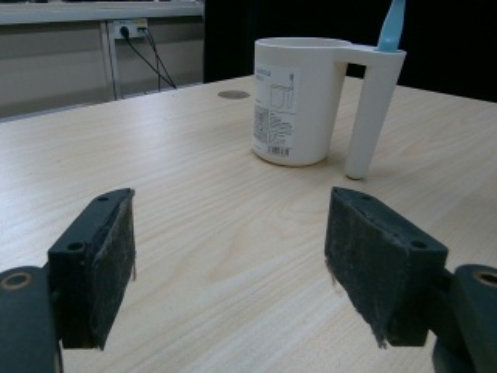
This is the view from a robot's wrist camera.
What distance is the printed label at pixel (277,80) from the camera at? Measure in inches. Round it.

Roughly 10 inches from the viewpoint.

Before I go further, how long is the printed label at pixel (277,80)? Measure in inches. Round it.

Looks like 3 inches.

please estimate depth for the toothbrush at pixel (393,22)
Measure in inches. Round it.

The camera is 9 inches from the toothbrush at pixel (393,22).

